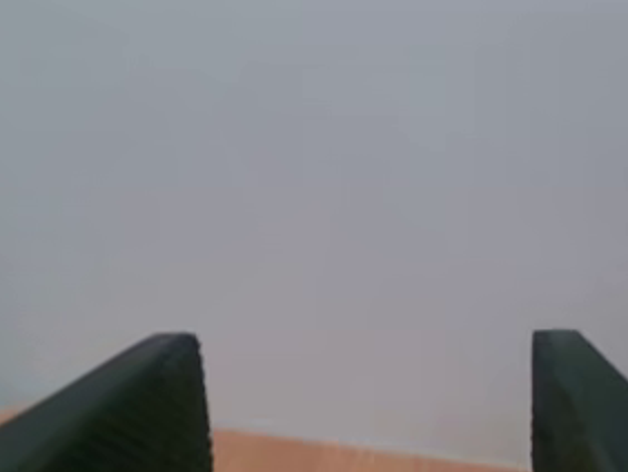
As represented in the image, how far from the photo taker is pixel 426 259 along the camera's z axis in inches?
18.55

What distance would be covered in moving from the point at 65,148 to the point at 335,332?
18.1 cm

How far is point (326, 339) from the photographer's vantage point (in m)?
0.520

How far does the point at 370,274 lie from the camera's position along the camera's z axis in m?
0.486

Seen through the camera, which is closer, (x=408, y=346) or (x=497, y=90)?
(x=497, y=90)

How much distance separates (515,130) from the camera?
417 millimetres

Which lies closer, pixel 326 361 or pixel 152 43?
pixel 152 43

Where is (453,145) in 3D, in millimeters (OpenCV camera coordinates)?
(70, -45, 431)

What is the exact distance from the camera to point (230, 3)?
0.426 meters

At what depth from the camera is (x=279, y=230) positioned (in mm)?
487

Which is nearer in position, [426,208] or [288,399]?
[426,208]

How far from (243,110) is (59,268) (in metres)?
0.167

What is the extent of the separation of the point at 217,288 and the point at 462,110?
0.609 ft

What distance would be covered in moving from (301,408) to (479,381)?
0.377 feet

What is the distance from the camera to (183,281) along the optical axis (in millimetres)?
525

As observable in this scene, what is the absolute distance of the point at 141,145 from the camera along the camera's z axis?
483 millimetres

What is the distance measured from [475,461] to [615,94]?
254 mm

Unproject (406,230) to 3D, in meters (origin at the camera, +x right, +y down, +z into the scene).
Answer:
(0.050, -0.003, 0.465)

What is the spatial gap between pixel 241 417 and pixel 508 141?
260 mm

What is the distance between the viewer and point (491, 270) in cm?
46.3

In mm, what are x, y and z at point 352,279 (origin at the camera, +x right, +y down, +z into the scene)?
(23, 24, 492)
